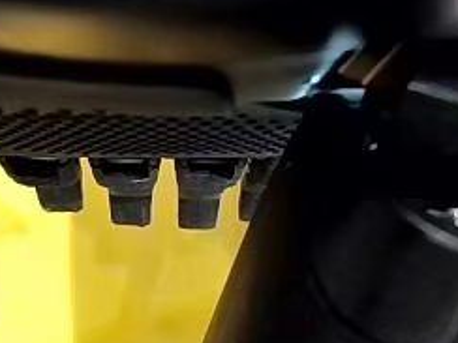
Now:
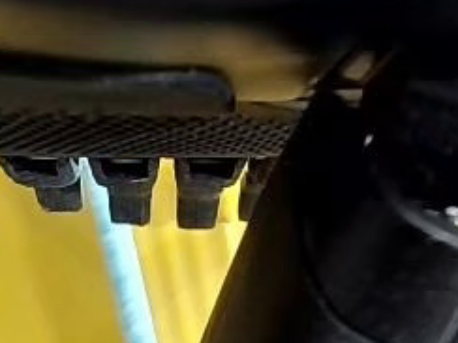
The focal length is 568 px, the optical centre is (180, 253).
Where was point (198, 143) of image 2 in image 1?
on the gripper
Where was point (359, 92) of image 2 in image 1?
on the gripper
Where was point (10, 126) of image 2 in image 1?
on the gripper
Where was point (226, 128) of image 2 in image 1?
on the gripper
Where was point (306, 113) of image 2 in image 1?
on the gripper
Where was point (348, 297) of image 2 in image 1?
on the gripper
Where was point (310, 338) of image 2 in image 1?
on the gripper
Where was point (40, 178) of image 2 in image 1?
on the gripper
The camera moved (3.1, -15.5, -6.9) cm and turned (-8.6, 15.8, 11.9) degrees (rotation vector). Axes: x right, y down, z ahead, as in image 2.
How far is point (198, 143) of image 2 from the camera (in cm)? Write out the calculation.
Match in image 1: it moves with the camera, so can't triangulate
Depth ≈ 9.1 cm
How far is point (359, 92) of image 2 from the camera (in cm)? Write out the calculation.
Match in image 1: it moves with the camera, so can't triangulate
Depth ≈ 6.5 cm
